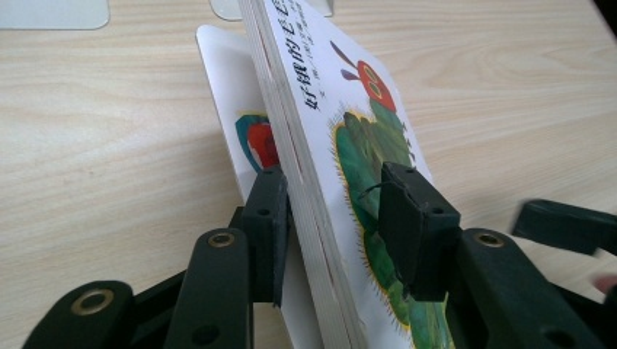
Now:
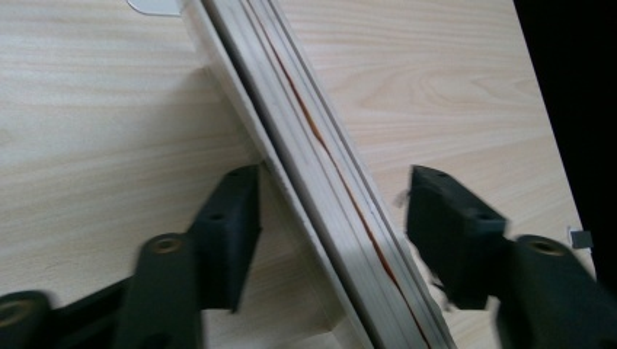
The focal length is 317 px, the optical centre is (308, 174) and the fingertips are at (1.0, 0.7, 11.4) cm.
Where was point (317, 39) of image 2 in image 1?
[378, 28]
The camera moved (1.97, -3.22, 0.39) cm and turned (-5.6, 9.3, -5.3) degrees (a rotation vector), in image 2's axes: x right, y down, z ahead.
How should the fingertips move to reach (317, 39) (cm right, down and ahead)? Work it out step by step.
In image 1: (378, 28)
Lens distortion: small
With the camera's turn undone = (378, 28) rotated by (5.6, -9.3, 5.3) degrees = (342, -2)
Shift in y = -2 − 39 = -41 px
Pixels from centre = -2 − 174 = -176 px
Depth = (focal length × move down − pixels from centre × move ahead) ÷ shift = (317 × (-3.22) − (-176) × 0.39) ÷ (-41) = (-1020.74 − (-68.64)) ÷ (-41) = -952.1 ÷ (-41) = 23.2 cm
Right of the camera = (x − centre x) × depth ÷ focal length = (317 − 308) × 23.2 ÷ 317 = 0.7 cm
Down from the camera = (y − centre y) × depth ÷ focal length = (39 − 174) × 23.2 ÷ 317 = -9.9 cm
Offset = (right, down, depth) − fingertips = (0.7, -9.9, 23.2) − (1.0, 0.7, 11.4) = (-0.3, -10.6, 11.8) cm
Between the fingers? no
